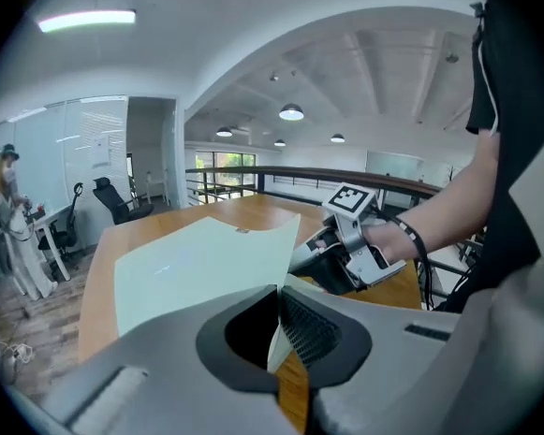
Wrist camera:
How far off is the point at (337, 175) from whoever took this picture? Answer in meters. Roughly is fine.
Roughly 0.84 meters

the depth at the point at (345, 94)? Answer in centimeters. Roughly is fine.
Roughly 312 centimeters

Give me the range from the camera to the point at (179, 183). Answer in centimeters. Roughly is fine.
Roughly 242 centimeters

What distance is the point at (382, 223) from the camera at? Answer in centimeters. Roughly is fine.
Roughly 20 centimeters

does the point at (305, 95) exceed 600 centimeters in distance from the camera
No

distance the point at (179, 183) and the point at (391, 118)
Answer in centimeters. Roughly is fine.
Roughly 722 centimeters

